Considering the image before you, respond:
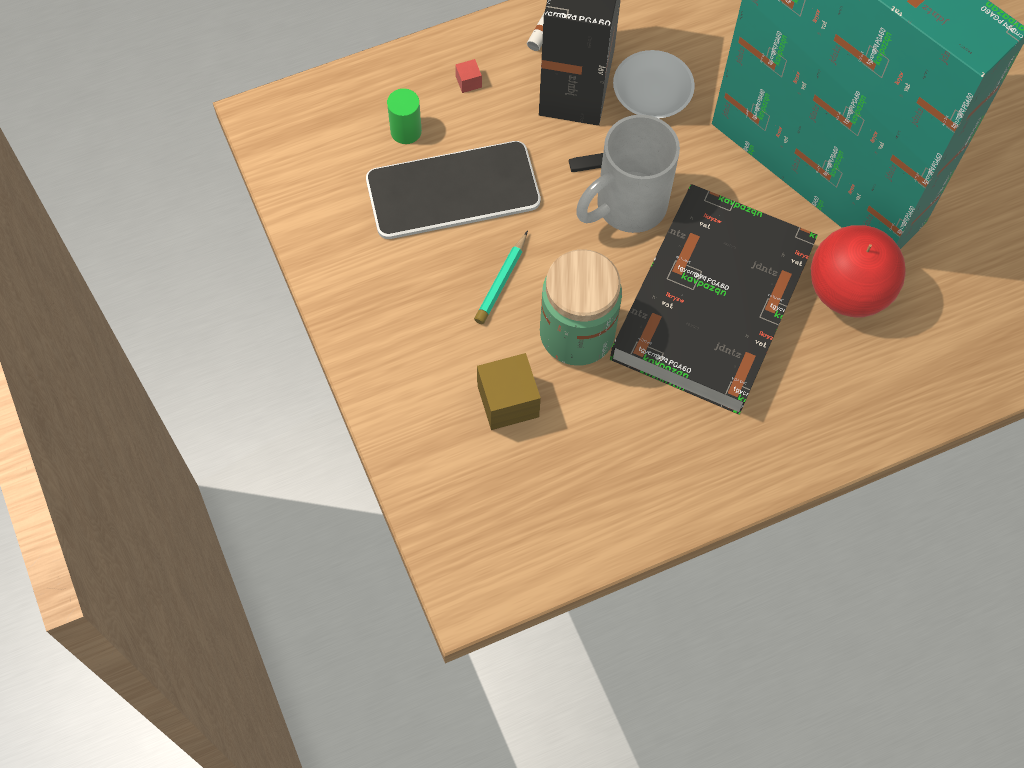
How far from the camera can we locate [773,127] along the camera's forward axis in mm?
1373

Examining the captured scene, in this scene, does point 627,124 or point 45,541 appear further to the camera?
point 627,124

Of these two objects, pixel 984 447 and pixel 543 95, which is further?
pixel 984 447

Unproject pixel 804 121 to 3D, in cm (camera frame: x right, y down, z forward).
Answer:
(26.2, -23.5, 132.9)

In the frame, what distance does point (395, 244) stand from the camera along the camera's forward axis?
54.85 inches

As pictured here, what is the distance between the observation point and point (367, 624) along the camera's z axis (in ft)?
7.254

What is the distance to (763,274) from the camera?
4.436ft

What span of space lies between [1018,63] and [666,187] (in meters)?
0.415

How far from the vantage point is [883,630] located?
221.7 centimetres

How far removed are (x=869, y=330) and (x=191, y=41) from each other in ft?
5.371

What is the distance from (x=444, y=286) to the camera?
1377 mm

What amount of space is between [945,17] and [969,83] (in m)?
0.054

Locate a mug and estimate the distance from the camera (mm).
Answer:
(625,191), 1337 mm

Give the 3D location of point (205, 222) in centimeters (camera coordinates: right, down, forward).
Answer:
(-51.1, -26.9, 247.6)

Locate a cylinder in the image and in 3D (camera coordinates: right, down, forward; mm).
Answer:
(404,116), at (-101, -251, 1392)

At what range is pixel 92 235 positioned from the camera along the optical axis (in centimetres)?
246.4

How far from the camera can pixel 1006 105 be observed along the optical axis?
1.462 meters

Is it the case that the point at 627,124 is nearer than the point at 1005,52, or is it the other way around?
the point at 1005,52

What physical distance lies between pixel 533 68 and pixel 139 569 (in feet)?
2.148
